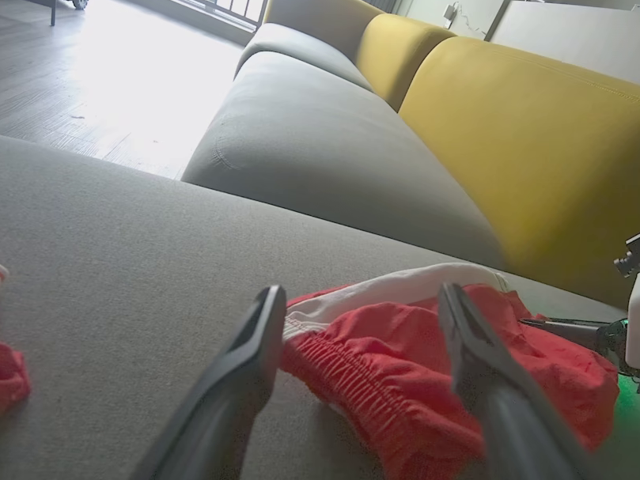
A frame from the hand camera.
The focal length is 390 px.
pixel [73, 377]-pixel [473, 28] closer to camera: pixel [73, 377]
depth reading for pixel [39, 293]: 9 inches
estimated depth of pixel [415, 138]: 41 inches
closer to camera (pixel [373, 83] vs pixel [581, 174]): pixel [581, 174]
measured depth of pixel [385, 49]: 69 inches
